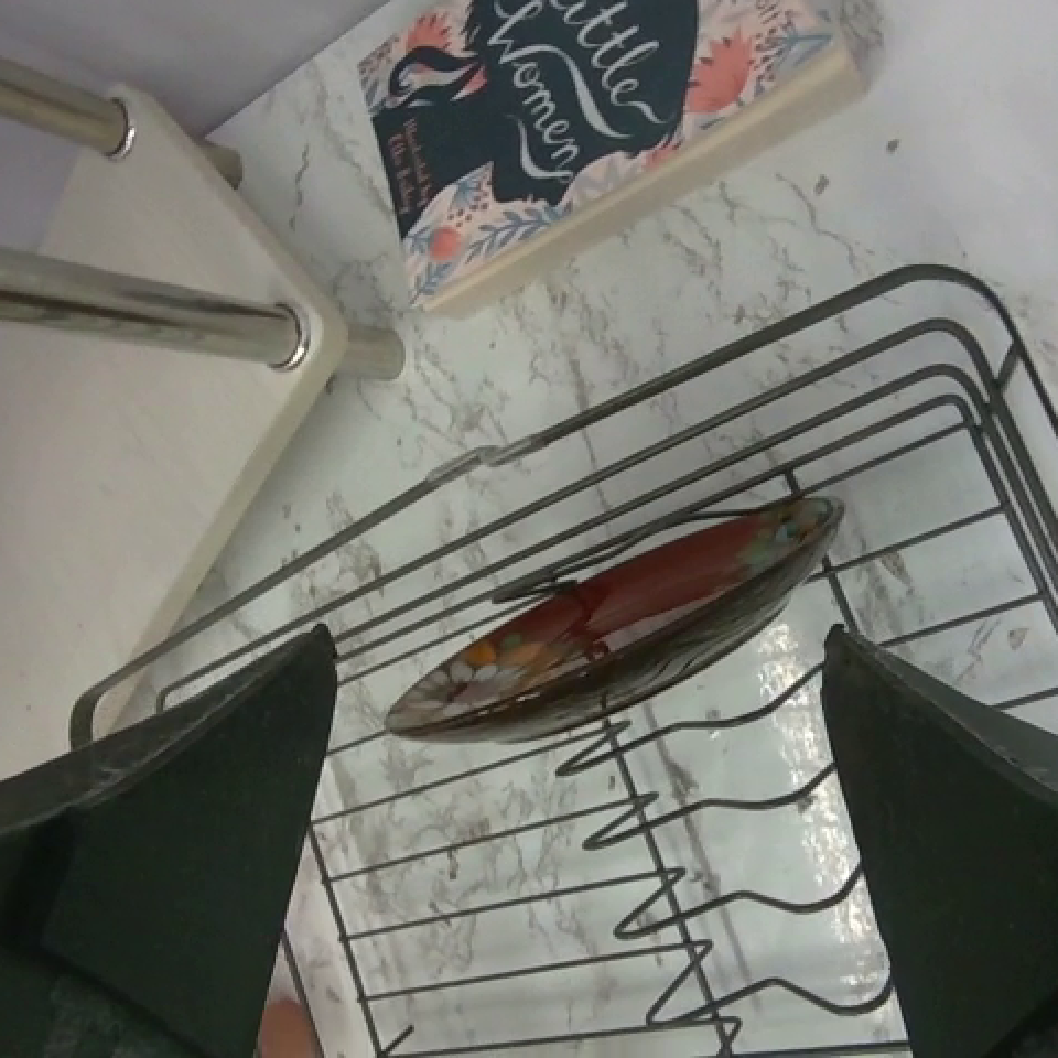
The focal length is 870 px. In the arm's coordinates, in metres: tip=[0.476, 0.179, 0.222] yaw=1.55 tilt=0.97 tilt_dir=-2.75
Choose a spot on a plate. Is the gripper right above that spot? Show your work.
Plate: at (688, 629)
Going straight down, the gripper lands at: (738, 610)
Error right in the image ≈ -0.010 m
Error up in the image ≈ -0.004 m
Image right, in the arm's axes = (cos(yaw), sin(yaw)) = (cos(1.55), sin(1.55)) = (0.021, 1.000)
Image up, in the arm's axes = (-sin(yaw), cos(yaw)) = (-1.000, 0.021)
Move = error right × image right + error up × image up = -0.010 × (0.021, 1.000) + (-0.004) × (-1.000, 0.021) = (0.004, -0.010) m
Target = tip + move = (0.476, 0.179) + (0.004, -0.010) = (0.480, 0.169) m
Distance to move = √(0.004² + (-0.010)²) = 0.011 m
Lined up (within 0.02 m)? 0.011 < 0.02, so yes
